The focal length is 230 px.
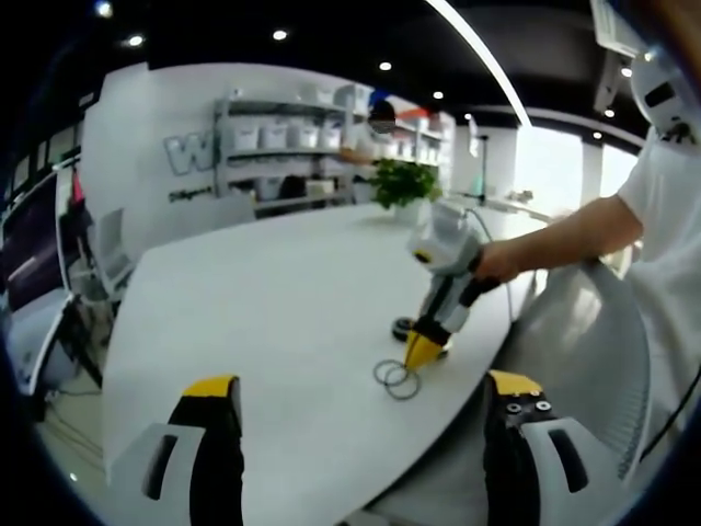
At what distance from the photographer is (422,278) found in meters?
0.535

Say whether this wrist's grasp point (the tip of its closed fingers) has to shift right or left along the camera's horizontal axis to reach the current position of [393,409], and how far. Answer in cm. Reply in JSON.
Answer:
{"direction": "right", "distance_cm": 3.8}

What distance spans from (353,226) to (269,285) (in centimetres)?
56.9

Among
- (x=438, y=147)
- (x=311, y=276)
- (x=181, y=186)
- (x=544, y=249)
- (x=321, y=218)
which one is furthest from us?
(x=438, y=147)

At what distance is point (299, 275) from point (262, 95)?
2.807 m

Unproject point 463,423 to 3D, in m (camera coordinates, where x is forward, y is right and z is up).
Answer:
(0.212, 0.128, -0.184)

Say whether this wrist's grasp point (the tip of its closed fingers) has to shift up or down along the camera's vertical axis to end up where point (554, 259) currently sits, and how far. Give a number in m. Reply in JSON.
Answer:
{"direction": "up", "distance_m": 0.073}

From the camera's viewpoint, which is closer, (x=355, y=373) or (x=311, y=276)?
(x=355, y=373)

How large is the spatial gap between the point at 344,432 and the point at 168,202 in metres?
2.746

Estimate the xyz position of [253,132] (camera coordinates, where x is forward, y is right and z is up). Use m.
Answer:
(1.747, -0.967, 1.283)

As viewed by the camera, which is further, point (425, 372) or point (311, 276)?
point (311, 276)

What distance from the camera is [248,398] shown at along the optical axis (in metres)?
0.230

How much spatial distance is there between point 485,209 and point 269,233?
1.726 m

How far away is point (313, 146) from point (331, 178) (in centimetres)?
78.8

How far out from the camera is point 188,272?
0.555 meters

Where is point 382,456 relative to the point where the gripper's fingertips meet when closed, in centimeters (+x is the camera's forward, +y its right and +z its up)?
(5.8, 2.2, -12.5)

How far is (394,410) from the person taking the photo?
22.6 cm

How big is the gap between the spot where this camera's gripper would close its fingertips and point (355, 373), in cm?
18.2

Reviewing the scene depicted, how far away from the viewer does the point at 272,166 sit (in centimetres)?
252.4

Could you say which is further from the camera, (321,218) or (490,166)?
(490,166)

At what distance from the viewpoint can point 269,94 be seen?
212.6 centimetres

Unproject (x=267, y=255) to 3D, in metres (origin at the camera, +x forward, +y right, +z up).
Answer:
(0.668, -0.270, 0.041)

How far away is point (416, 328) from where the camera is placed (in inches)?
11.12

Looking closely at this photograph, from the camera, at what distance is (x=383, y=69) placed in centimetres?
280.2

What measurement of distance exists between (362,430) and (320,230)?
80.7cm

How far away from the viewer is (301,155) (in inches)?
105.43

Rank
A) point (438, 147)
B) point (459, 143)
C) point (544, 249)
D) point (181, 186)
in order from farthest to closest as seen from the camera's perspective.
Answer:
point (459, 143), point (438, 147), point (181, 186), point (544, 249)
